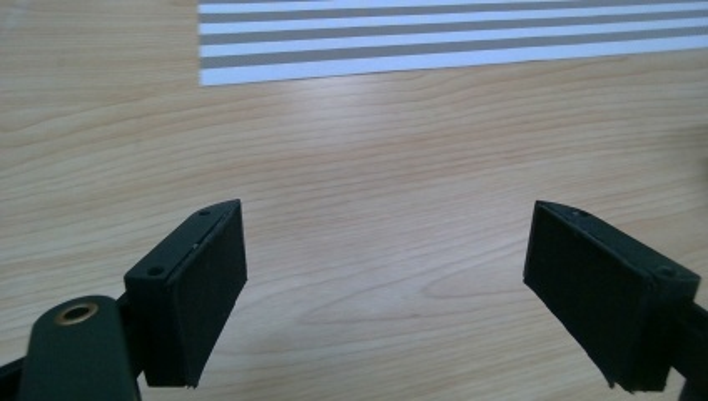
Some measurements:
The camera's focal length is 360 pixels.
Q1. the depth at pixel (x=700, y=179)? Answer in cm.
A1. The distance from the camera to pixel (x=700, y=179) comes out to 20.0 centimetres.

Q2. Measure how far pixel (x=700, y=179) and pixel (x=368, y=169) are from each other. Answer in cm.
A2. Pixel (x=700, y=179) and pixel (x=368, y=169) are 18.7 centimetres apart.

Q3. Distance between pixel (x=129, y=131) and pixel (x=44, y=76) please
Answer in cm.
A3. Measured in 3D, the distance from pixel (x=129, y=131) to pixel (x=44, y=76) is 6.5 centimetres.

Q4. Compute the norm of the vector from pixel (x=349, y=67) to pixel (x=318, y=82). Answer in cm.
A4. Taking depth into account, pixel (x=349, y=67) and pixel (x=318, y=82) are 2.4 centimetres apart.

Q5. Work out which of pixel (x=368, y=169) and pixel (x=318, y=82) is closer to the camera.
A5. Of pixel (x=368, y=169) and pixel (x=318, y=82), nearest the camera position is pixel (x=368, y=169).

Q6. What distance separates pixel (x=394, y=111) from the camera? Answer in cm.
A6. Pixel (x=394, y=111) has a depth from the camera of 20.5 centimetres.

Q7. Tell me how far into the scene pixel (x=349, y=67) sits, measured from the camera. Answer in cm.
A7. Measured from the camera, pixel (x=349, y=67) is 22.1 centimetres away.

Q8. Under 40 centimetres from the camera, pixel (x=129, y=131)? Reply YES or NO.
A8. YES

